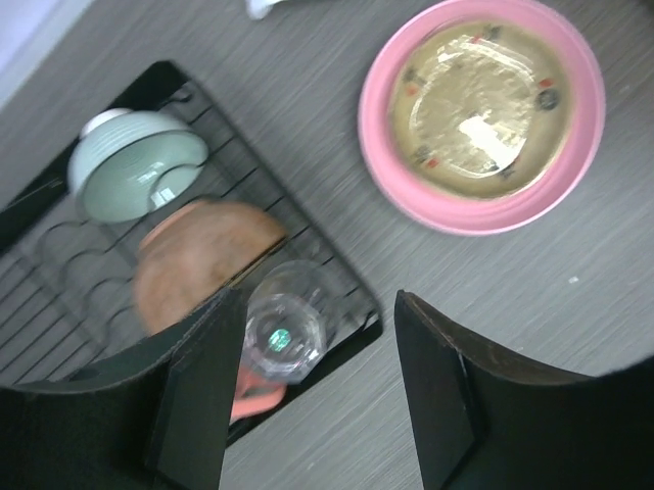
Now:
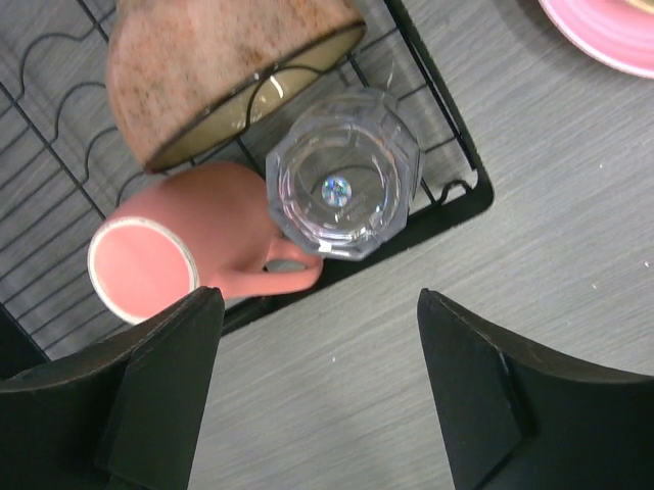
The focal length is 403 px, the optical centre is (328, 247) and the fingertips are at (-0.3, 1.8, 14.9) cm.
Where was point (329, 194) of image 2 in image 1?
[277, 340]
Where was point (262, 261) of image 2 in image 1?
[242, 390]
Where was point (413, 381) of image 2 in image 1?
[377, 474]
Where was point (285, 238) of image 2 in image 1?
[254, 372]
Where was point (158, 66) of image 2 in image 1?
[168, 289]
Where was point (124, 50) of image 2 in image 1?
[146, 281]
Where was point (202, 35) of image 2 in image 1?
[192, 269]
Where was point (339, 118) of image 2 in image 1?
[275, 300]
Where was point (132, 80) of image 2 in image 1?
[152, 297]
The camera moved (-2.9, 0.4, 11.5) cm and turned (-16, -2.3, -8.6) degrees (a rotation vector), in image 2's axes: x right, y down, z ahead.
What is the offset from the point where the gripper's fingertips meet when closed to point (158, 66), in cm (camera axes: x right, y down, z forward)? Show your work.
Same point in image 1: (168, 289)
Lens distortion: small
Without the rotation = (168, 289) rotated by (16, 2.3, 8.6) degrees = (188, 153)
Disparity in y = 153 - 66 = 87 px
Pixels from centre = 153 - 247 = -94 px
Depth = (focal length * move down - pixels from centre * move ahead) / disparity = (403 * 0.4 - (-94) * 11.5) / 87 = (161.2 - (-1081)) / 87 = 1242.2 / 87 = 14.3 cm
Right of the camera = (x - centre x) * depth / focal length = (158 - 328) * 14.3 / 403 = -6.0 cm
Down from the camera = (y - centre y) * depth / focal length = (66 - 247) * 14.3 / 403 = -6.4 cm
Offset = (right, down, depth) - fingertips = (-6.0, -6.4, 14.3) - (-0.3, 1.8, 14.9) = (-5.7, -8.2, -0.6) cm
Would closing now pinch that exact spot? no
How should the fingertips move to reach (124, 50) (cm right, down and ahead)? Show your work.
Same point in image 1: (146, 281)
Lens distortion: small
Without the rotation = (146, 281) rotated by (16, 2.3, 8.6) degrees = (166, 141)
Disparity in y = 141 - 50 = 91 px
Pixels from centre = 141 - 247 = -106 px
Depth = (focal length * move down - pixels from centre * move ahead) / disparity = (403 * 0.4 - (-106) * 11.5) / 91 = (161.2 - (-1219)) / 91 = 1380.2 / 91 = 15.2 cm
Right of the camera = (x - centre x) * depth / focal length = (124 - 328) * 15.2 / 403 = -7.7 cm
Down from the camera = (y - centre y) * depth / focal length = (50 - 247) * 15.2 / 403 = -7.4 cm
Offset = (right, down, depth) - fingertips = (-7.7, -7.4, 15.2) - (-0.3, 1.8, 14.9) = (-7.4, -9.2, 0.3) cm
Would closing now pinch that exact spot? no
